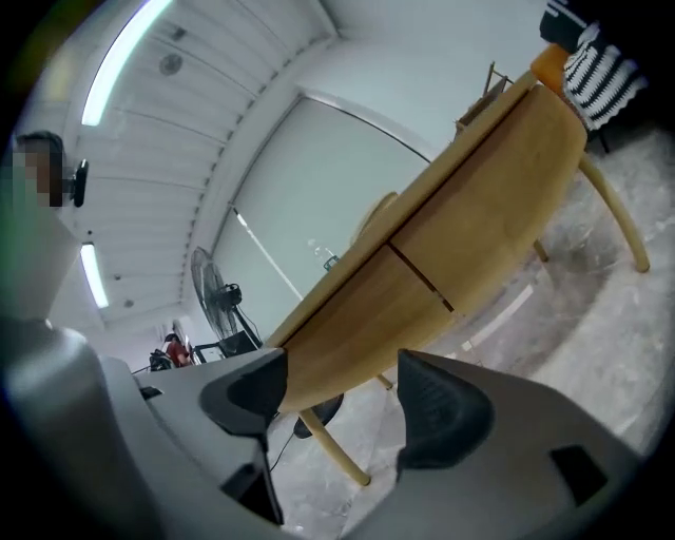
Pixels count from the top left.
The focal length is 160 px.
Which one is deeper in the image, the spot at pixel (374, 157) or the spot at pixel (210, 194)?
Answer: The spot at pixel (210, 194).
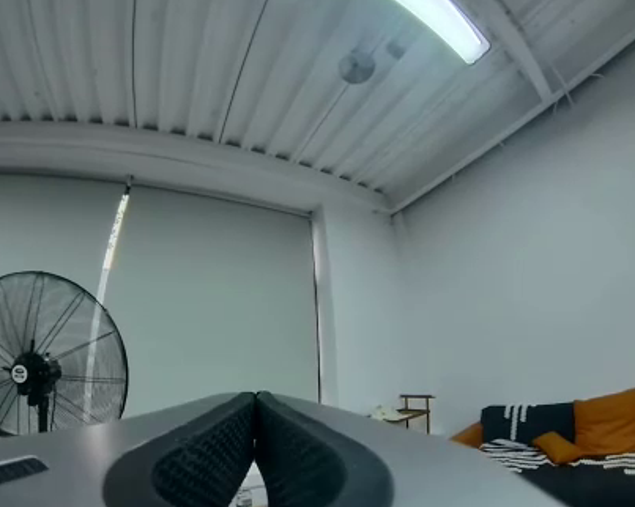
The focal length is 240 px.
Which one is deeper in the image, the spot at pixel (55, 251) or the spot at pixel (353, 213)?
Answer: The spot at pixel (353, 213).
